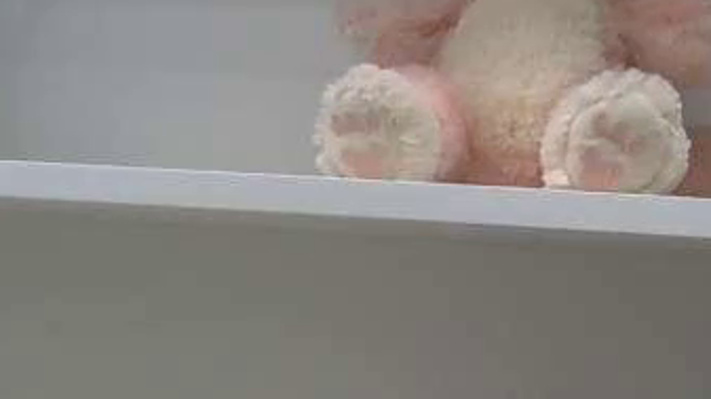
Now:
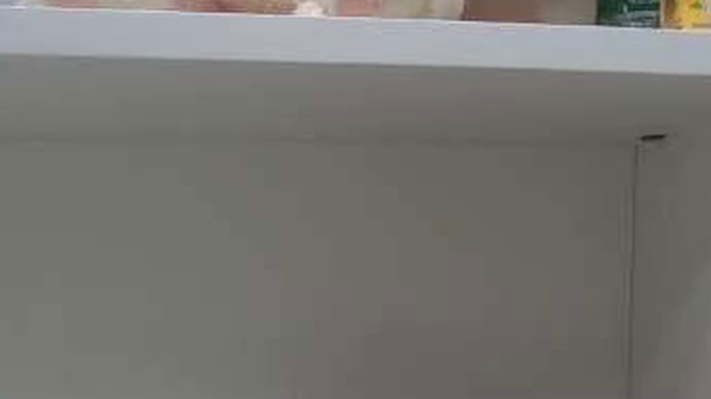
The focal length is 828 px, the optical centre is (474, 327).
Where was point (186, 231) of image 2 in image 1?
[412, 319]
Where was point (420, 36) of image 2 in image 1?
[654, 211]
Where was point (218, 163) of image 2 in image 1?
[444, 262]
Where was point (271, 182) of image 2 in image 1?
[488, 281]
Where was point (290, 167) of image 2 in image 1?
[505, 269]
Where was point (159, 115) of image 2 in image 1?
[408, 233]
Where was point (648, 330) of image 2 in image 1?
out of view
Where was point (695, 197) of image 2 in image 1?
out of view
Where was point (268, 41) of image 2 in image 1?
[526, 211]
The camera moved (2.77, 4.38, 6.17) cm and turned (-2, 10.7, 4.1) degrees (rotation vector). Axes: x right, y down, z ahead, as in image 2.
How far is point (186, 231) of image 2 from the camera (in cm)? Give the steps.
Same point in image 1: (412, 319)
Lens distortion: small
With the camera's turn undone = (412, 319) rotated by (2, -10.7, -4.1) degrees = (251, 300)
Shift in y = 300 - 231 = 69 px
Pixels from centre = 300 - 327 = -27 px
Depth = (focal length * move down - pixels from centre * move ahead) / shift = (828 * 4.38 - (-27) * 6.17) / 69 = (3626.64 - (-166.59)) / 69 = 3793.23 / 69 = 55.0 cm
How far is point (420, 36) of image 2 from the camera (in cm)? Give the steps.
Same point in image 1: (654, 211)
Lens distortion: small
With the camera's turn undone = (654, 211) rotated by (2, -10.7, -4.1) degrees = (488, 177)
Shift in y = 177 - 36 = 141 px
Pixels from centre = 177 - 327 = -150 px
Depth = (focal length * move down - pixels from centre * move ahead) / shift = (828 * 4.38 - (-150) * 6.17) / 141 = (3626.64 - (-925.5)) / 141 = 4552.14 / 141 = 32.3 cm
